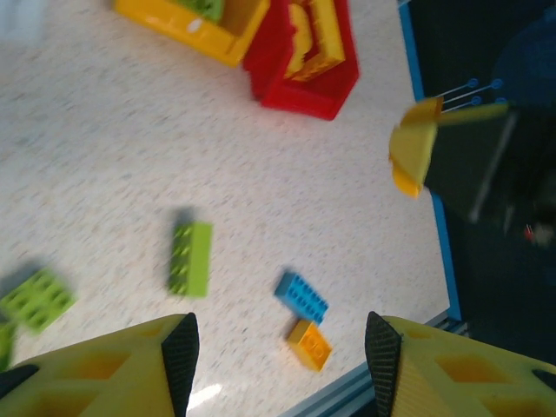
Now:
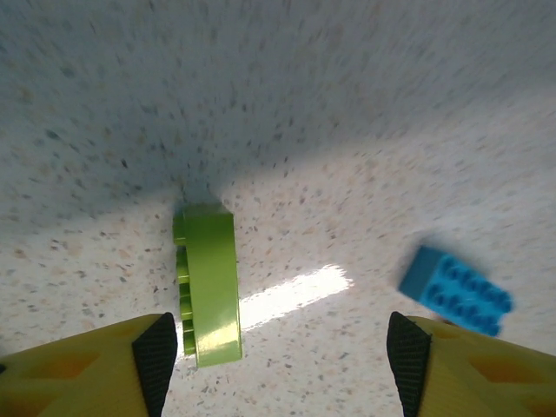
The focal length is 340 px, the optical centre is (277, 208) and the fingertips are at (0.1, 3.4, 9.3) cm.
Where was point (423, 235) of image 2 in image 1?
[286, 267]
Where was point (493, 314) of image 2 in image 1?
[319, 311]
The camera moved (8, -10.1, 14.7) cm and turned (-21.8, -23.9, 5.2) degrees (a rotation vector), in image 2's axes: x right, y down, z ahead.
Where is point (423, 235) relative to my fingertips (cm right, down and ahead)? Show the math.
In image 1: (286, 267)
Lens distortion: small
Without the rotation = (286, 267) rotated by (21.8, 23.9, -5.2) degrees = (441, 125)
Parallax in y = 125 - 235 = -110 px
Pixels from centre = 125 - 208 = -83 px
Depth = (focal length × move down - pixels from centre × move ahead) / parallax = (340 × (-10.1) - (-83) × 14.7) / (-110) = (-3434 - (-1220.1)) / (-110) = -2213.9 / (-110) = 20.1 cm
Right of the camera = (x - centre x) × depth / focal length = (423 - 277) × 20.1 / 340 = 8.6 cm
Down from the camera = (y - centre y) × depth / focal length = (235 - 208) × 20.1 / 340 = 1.6 cm
Offset = (right, down, depth) - fingertips = (8.6, 1.6, 20.1) - (0.1, 3.4, 9.3) = (8.5, -1.8, 10.8) cm
If I closed now, would that point be between the fingertips? no
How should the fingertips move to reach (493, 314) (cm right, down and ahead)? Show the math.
In image 1: (319, 311)
Lens distortion: small
Without the rotation = (319, 311) rotated by (21.8, 23.9, -5.2) degrees = (482, 170)
Parallax in y = 170 - 314 = -144 px
Pixels from centre = 170 - 208 = -38 px
Depth = (focal length × move down - pixels from centre × move ahead) / parallax = (340 × (-10.1) - (-38) × 14.7) / (-144) = (-3434 - (-558.6)) / (-144) = -2875.4 / (-144) = 20.0 cm
Right of the camera ≈ 12.9 cm
Down from the camera ≈ 6.4 cm
Offset = (right, down, depth) - fingertips = (12.9, 6.4, 20.0) - (0.1, 3.4, 9.3) = (12.8, 3.0, 10.7) cm
If I closed now, would that point be between the fingertips? no
